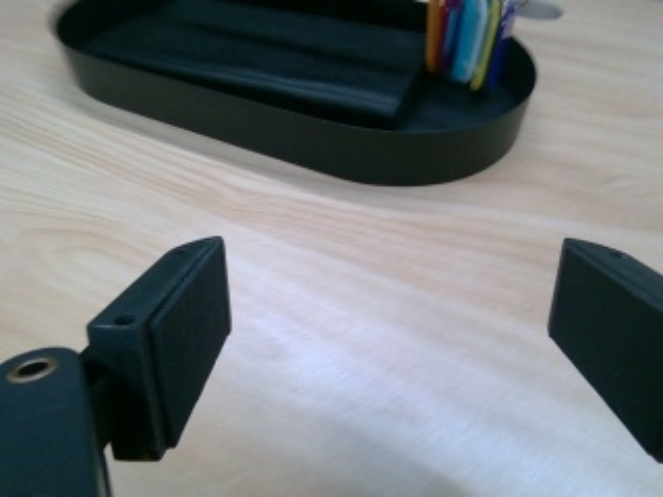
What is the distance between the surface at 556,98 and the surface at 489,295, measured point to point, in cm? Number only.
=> 17.1
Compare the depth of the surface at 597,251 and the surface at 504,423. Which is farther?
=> surface at 504,423
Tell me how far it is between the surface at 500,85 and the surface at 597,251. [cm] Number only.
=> 21.3
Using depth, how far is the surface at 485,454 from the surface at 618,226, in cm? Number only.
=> 12.7
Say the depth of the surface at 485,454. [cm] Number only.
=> 13.0
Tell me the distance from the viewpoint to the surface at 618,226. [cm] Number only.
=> 19.5
